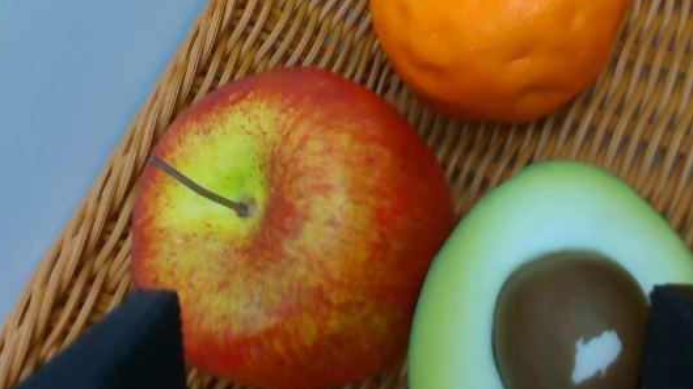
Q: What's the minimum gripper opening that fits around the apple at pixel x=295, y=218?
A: 2.7 inches or so.
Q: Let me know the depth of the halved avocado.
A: The camera is 6.4 inches from the halved avocado.
